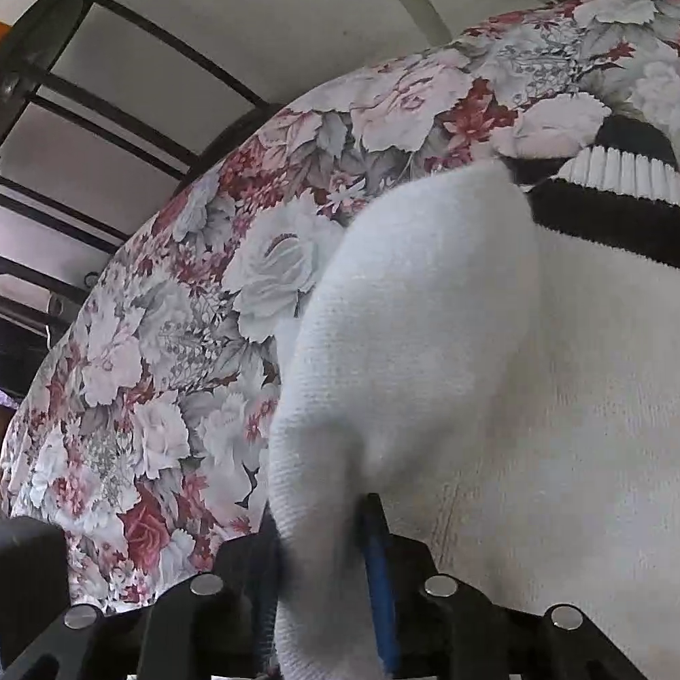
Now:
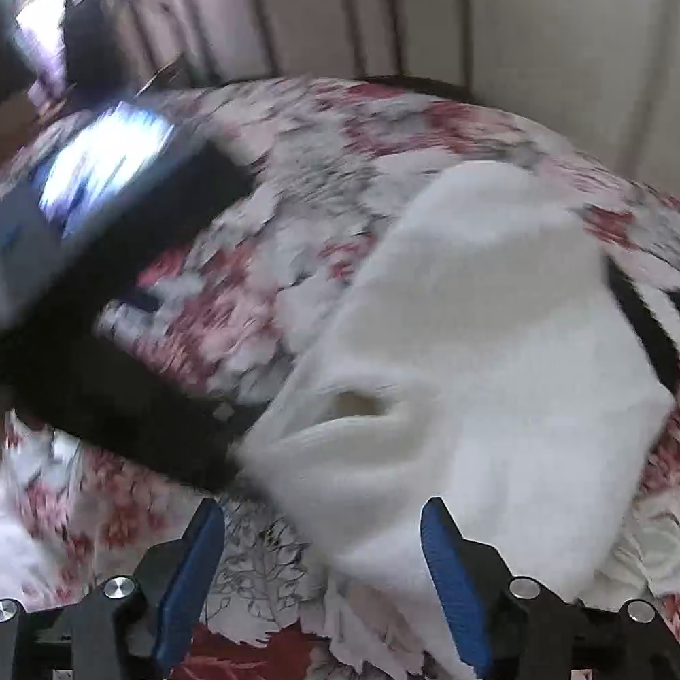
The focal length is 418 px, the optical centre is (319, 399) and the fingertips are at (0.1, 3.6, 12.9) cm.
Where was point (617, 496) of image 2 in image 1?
out of view
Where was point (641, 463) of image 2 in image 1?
out of view
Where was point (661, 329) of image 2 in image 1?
[638, 201]
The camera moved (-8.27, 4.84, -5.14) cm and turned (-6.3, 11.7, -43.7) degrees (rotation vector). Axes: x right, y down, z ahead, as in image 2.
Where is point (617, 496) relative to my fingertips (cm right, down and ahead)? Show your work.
In image 1: out of view, so can't triangulate
Estimated depth ~ 16.9 cm
Right of the camera ~ 15.2 cm
Down from the camera ~ 4.9 cm
Offset = (right, down, depth) - fingertips = (15.2, 4.9, 16.9) - (0.1, 3.6, 12.9) = (15.1, 1.3, 4.0) cm
Is that point where the fingertips would close? no
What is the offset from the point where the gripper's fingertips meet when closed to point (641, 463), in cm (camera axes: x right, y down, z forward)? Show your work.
In image 1: out of view, so can't triangulate
Estimated depth ~ 17.6 cm
Right of the camera ~ 17.6 cm
Down from the camera ~ 3.5 cm
Offset = (right, down, depth) - fingertips = (17.6, 3.5, 17.6) - (0.1, 3.6, 12.9) = (17.5, -0.1, 4.7) cm
Is that point where the fingertips would close? no
